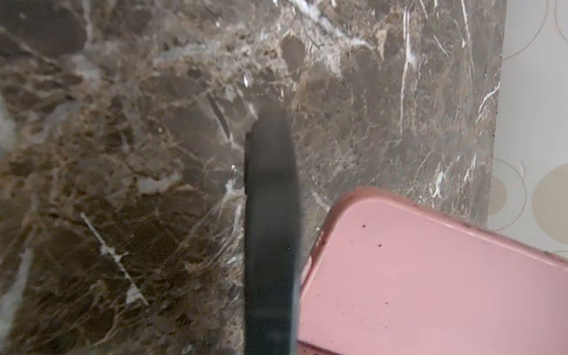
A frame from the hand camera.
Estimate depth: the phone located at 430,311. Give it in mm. 159 millimeters
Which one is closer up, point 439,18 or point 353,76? point 353,76
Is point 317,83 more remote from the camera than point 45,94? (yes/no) yes
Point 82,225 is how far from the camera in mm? 101 millimeters
